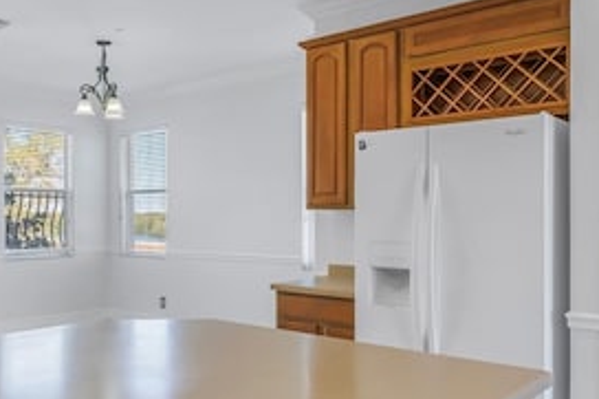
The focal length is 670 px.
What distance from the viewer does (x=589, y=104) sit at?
282 centimetres

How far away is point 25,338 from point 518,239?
2017 mm

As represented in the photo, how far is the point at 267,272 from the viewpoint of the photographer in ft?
20.2

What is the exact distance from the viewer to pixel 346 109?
4036 millimetres

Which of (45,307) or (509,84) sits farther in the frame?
(45,307)

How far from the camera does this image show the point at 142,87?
699cm

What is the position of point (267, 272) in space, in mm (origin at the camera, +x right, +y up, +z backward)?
(-311, -684, -6152)

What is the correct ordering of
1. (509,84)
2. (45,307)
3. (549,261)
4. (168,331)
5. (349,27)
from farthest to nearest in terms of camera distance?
(45,307), (349,27), (509,84), (549,261), (168,331)

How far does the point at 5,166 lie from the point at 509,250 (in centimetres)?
552

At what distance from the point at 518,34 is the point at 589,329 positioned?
1.43 meters

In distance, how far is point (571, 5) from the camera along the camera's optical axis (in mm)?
2918

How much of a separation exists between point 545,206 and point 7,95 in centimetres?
569

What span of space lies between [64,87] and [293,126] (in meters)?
2.60

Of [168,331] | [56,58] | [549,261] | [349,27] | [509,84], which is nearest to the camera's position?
[168,331]

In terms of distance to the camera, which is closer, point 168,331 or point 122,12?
point 168,331

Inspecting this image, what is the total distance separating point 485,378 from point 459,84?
7.57ft

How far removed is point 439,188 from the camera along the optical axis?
10.4ft

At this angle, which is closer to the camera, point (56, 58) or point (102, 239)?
point (56, 58)

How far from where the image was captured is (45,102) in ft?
23.3

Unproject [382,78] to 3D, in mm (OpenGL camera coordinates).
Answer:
(446, 666, -3877)

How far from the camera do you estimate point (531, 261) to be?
2.88m

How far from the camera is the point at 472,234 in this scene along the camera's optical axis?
9.99 ft

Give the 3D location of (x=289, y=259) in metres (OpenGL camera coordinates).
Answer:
(-0.11, -0.54, -5.97)
